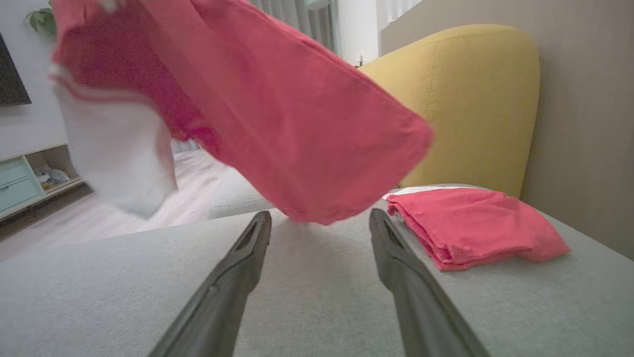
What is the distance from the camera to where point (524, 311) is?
8.33 inches

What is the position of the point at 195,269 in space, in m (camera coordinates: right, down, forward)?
(-0.158, 0.092, 0.314)

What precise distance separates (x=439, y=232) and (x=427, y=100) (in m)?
0.40

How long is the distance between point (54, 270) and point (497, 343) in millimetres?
590

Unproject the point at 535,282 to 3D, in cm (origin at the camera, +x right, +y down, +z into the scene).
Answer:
(21.7, 8.4, 23.7)

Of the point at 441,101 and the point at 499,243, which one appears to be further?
the point at 441,101

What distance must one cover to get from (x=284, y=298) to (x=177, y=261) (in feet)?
0.61

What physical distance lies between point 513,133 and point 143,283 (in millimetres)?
783

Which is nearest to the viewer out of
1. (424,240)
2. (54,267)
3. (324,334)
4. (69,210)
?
(324,334)

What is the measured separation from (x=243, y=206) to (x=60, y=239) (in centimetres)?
152.5

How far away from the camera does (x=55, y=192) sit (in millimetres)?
1847

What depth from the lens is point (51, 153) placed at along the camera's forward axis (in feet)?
6.75

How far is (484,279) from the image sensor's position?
0.25 m

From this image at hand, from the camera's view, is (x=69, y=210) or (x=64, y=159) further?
(x=64, y=159)

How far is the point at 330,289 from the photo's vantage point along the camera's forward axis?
0.845 ft

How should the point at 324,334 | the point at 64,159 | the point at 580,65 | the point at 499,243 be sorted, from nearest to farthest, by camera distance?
the point at 324,334, the point at 499,243, the point at 580,65, the point at 64,159

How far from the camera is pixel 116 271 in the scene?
341mm

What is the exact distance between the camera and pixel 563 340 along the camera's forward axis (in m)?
0.18

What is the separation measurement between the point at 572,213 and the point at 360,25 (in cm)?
200.7

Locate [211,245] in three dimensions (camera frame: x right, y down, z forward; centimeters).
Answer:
(-16.1, 7.1, 36.8)

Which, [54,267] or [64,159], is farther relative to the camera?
[64,159]

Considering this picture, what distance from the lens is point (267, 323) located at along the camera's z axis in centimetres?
23.0

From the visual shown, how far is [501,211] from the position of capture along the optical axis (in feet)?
0.96
